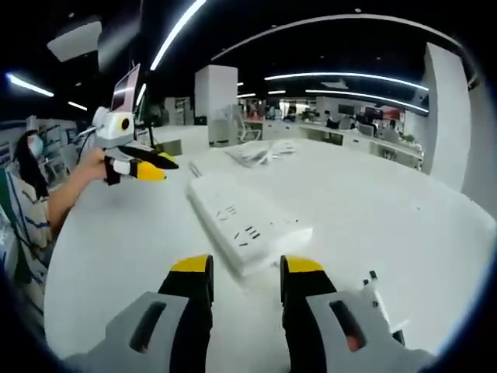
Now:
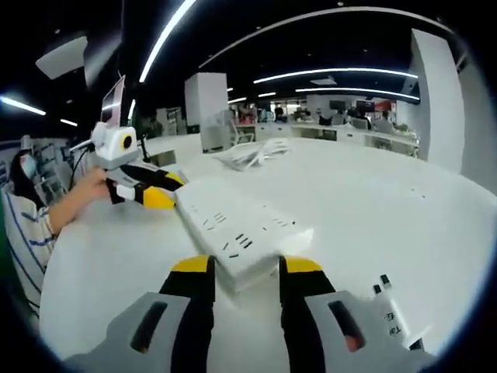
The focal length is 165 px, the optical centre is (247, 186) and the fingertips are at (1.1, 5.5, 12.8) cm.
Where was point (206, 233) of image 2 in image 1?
[220, 223]
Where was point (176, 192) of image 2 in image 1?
[191, 183]
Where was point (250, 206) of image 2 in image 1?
[257, 202]
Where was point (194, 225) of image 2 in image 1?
[208, 215]
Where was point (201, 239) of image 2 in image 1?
[214, 228]
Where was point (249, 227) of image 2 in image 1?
[258, 220]
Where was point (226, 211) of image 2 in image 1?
[236, 205]
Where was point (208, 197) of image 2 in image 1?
[222, 192]
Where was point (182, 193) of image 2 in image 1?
[196, 185]
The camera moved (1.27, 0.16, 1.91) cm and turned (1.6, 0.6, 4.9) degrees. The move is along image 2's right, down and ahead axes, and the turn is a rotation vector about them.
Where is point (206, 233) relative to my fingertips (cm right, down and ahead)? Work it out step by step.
In image 1: (220, 223)
Lens distortion: small
Without the rotation = (220, 223) rotated by (-1.6, -0.6, -4.9) degrees = (222, 230)
Shift in x = 222 − 206 = 16 px
Pixels from centre = 222 − 247 = -25 px
Depth = (focal length × move right − pixels from centre × move ahead) / shift = (165 × 1.27 − (-25) × 1.91) / 16 = (209.55 − (-47.75)) / 16 = 257.3 / 16 = 16.1 cm
Right of the camera ≈ -4.1 cm
Down from the camera ≈ 4.8 cm
Offset = (right, down, depth) − fingertips = (-4.1, 4.8, 16.1) − (1.1, 5.5, 12.8) = (-5.2, -0.7, 3.3) cm
Between the fingers? no
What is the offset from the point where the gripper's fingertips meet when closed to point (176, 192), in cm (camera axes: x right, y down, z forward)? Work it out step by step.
In image 1: (191, 183)
Lens distortion: too large to triangulate
Depth by eye ≈ 25.4 cm
Right of the camera ≈ -11.6 cm
Down from the camera ≈ 1.0 cm
Offset = (right, down, depth) − fingertips = (-11.6, 1.0, 25.4) − (1.1, 5.5, 12.8) = (-12.7, -4.5, 12.6) cm
Between the fingers? no
